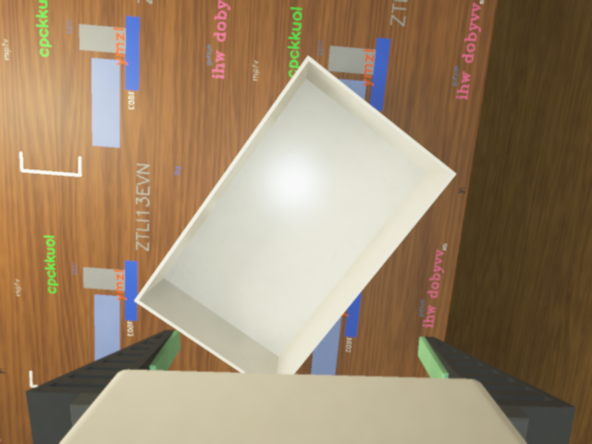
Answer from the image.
How distant is the point at 563,388 from the point at 117,104, in inches? Digits only.

33.1

Give the depth of the point at 434,320 relative to the camera. I need it in inches. Digits only.

17.9

Tell me the distance from the viewpoint to the point at 383,343. I need it in inches. Digits only.

18.1

Give the depth of the bin located at 294,227 relative to the camera. I need it in inches. Digits only.

17.0

How far into the scene is the point at 117,104, counting from the camera, in inches? Digits only.

16.2

Less than 20 in from the camera: is that where the point at 562,189 is? Yes or no?

no

Estimate the camera's range to the point at 114,171. I need it in inches. Digits only.

16.7

Please give distance of the point at 434,320 from the point at 562,189. I need it in inches. Digits only.

17.5

